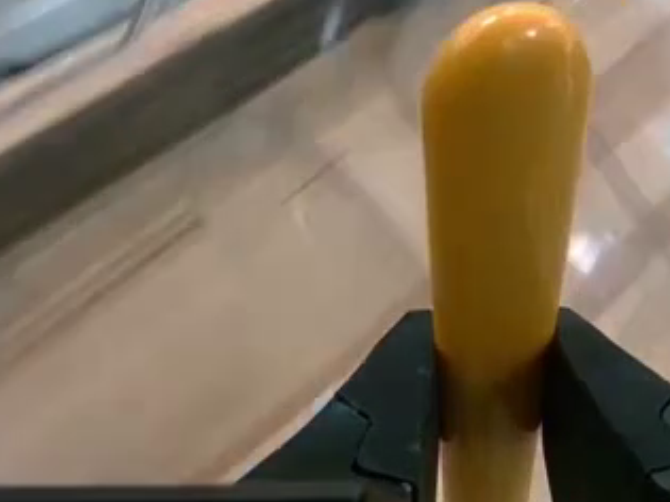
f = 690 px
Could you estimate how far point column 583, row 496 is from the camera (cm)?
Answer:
Around 7.1 cm.
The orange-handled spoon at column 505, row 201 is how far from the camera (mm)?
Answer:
Around 74 mm.
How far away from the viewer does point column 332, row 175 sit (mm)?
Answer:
236 mm or so.
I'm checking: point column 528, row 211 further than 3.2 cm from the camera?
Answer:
yes
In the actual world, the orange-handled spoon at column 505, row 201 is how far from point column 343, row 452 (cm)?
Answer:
Approximately 3.1 cm.
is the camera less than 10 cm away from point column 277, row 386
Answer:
no
